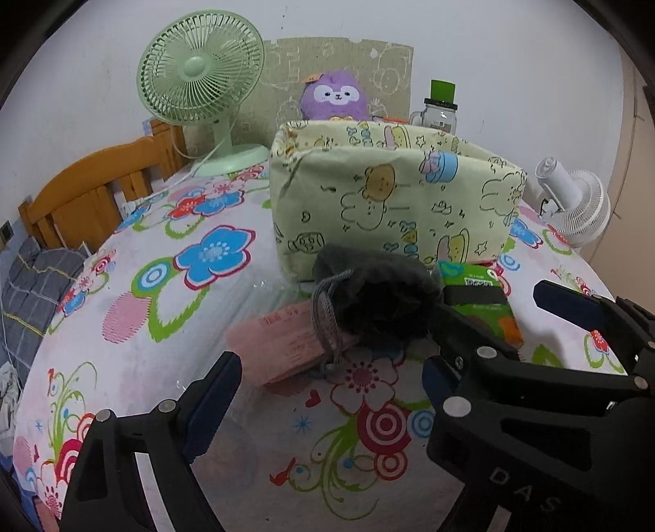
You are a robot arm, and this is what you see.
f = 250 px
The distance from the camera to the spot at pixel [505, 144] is 0.528 m.
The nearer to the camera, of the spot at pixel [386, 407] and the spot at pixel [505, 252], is the spot at pixel [386, 407].
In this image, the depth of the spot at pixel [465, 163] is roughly 0.132 m.
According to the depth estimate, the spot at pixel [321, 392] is 0.130 m from the camera.
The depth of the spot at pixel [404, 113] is 0.494 m.
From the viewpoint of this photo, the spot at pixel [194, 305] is 0.175 m away.
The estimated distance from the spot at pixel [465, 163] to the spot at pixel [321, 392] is 0.166 m.
